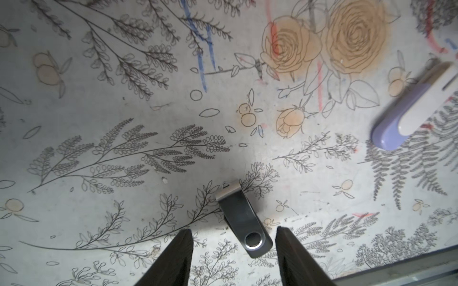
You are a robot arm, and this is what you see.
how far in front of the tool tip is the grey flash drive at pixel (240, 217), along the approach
Looks like 0.6 cm.
